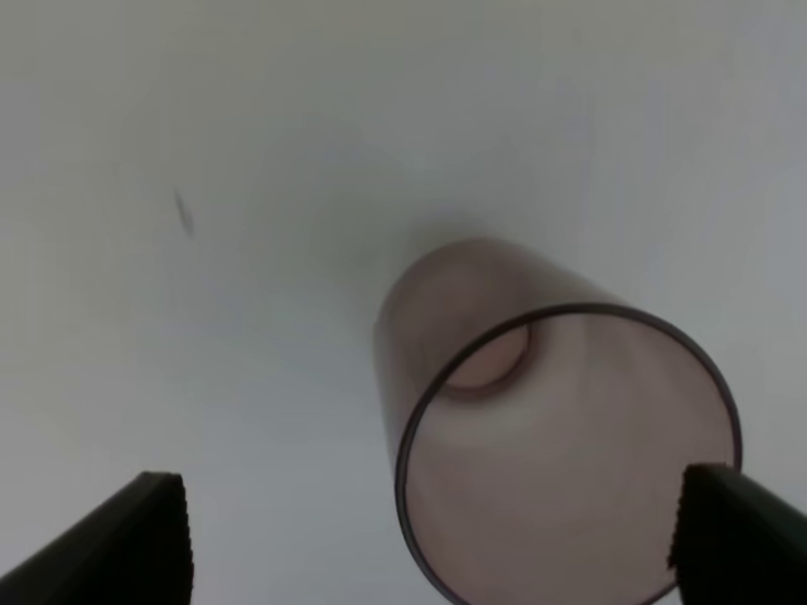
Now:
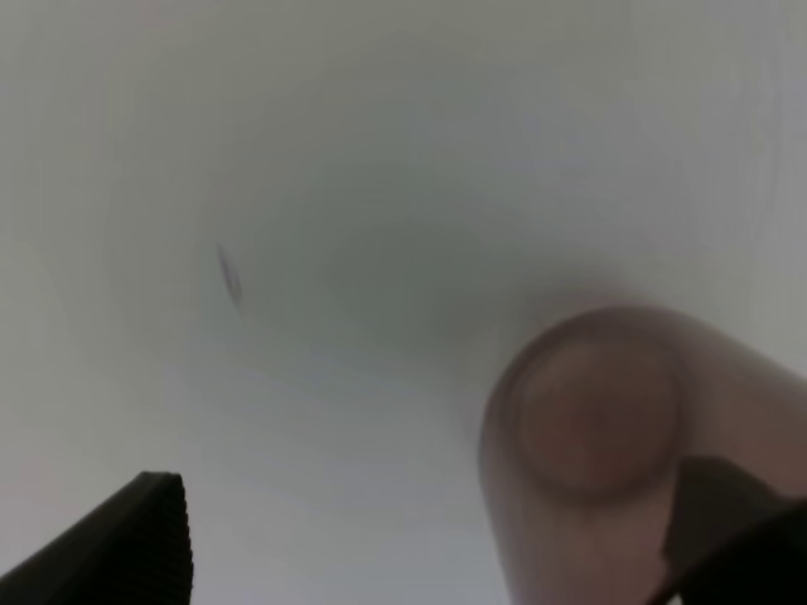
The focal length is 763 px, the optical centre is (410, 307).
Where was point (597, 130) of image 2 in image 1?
[464, 111]
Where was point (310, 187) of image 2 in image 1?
[248, 147]
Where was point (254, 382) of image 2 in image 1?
[203, 299]
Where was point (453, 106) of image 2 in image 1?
[356, 89]
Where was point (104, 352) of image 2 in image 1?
[84, 272]
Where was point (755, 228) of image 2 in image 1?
[581, 188]
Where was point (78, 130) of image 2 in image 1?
[68, 99]
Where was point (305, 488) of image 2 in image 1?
[243, 383]
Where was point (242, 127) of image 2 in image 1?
[195, 100]
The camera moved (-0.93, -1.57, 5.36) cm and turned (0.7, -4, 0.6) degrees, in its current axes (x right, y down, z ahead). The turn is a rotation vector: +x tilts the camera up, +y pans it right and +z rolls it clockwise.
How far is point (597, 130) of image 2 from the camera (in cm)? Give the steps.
In image 1: (464, 111)
Lens distortion: small
Corrected for the turn = (464, 111) rotated by (-0.7, 4, -0.6) degrees = (516, 119)
Parallax in x = 516 - 597 = -81 px
Pixels from centre = 516 - 410 = 106 px
Depth = (focal length * move right - pixels from centre * move ahead) / parallax = (763 * (-0.93) - 106 * 5.36) / (-81) = (-709.59 - 568.16) / (-81) = -1277.75 / (-81) = 15.8 cm
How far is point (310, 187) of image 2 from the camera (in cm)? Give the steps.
In image 1: (248, 147)
Lens distortion: small
Corrected for the turn = (248, 147) rotated by (-0.7, 4, -0.6) degrees = (302, 160)
Parallax in y = 160 - 187 = -27 px
Pixels from centre = 160 - 307 = -147 px
Depth = (focal length * move down - pixels from centre * move ahead) / parallax = (763 * (-1.57) - (-147) * 5.36) / (-27) = (-1197.91 - (-787.92)) / (-27) = -409.99 / (-27) = 15.2 cm
